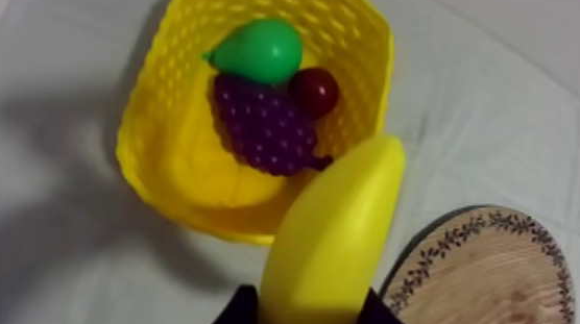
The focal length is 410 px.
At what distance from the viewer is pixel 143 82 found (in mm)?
304

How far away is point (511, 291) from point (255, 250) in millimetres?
308

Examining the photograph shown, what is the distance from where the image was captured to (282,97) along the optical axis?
38.8 cm

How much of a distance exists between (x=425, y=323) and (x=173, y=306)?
26.8 cm

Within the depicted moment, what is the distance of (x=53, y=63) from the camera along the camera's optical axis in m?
0.394

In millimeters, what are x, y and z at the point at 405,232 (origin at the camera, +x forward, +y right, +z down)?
(433, 128, 78)

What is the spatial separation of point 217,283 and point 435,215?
0.257 meters

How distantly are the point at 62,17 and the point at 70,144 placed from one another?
163 millimetres

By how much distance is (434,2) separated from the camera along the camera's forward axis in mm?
508

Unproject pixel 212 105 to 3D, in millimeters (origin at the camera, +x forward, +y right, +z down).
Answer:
(405, -79, -58)

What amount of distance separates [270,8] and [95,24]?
208 millimetres

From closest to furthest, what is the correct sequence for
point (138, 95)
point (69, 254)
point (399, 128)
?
point (138, 95), point (69, 254), point (399, 128)

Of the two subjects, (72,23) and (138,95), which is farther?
(72,23)

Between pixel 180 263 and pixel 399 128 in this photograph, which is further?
pixel 399 128

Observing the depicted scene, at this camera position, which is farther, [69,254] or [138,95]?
[69,254]

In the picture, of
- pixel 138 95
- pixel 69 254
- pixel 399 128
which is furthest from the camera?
pixel 399 128

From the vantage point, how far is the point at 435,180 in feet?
1.499

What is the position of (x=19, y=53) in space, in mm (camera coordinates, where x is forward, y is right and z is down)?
(388, -321, -132)

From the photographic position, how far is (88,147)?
384mm

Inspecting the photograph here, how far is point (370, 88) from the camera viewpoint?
0.352 meters

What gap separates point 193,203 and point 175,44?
0.488 ft

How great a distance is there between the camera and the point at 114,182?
382 millimetres

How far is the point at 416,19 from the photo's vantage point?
0.502 meters
